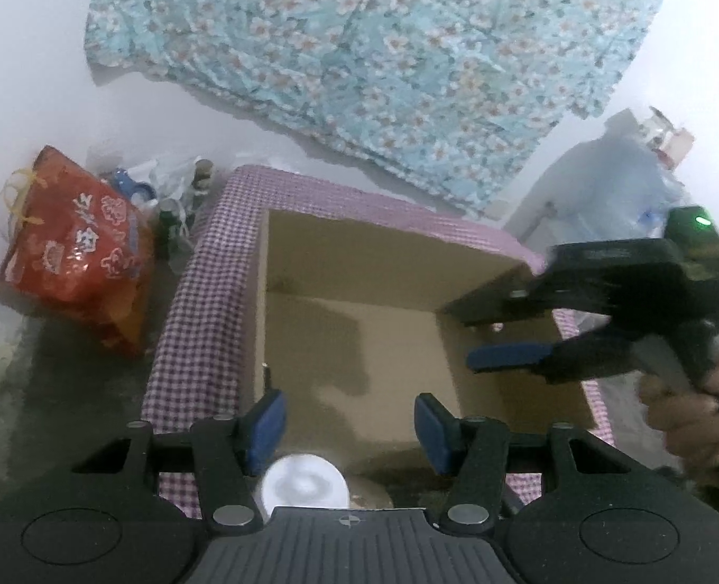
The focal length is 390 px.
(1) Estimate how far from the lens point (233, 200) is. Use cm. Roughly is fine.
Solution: 47cm
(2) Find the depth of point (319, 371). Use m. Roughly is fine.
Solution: 0.35m
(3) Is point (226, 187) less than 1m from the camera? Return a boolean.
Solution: true
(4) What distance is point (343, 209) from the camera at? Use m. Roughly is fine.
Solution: 0.54m
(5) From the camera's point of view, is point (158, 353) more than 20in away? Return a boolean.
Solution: false
